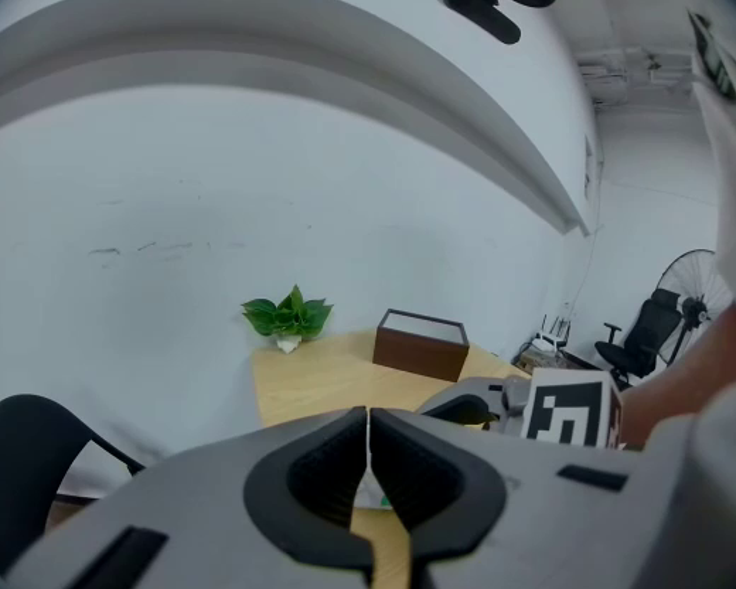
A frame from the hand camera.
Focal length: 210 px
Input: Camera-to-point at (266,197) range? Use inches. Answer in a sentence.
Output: Measured from the camera, the point at (266,197) is 16.6 inches away.
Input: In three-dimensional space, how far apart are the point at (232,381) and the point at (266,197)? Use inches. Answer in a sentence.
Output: The point at (232,381) and the point at (266,197) are 18.7 inches apart.
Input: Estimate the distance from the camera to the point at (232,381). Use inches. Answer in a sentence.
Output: The scene depth at the point at (232,381) is 19.4 inches.
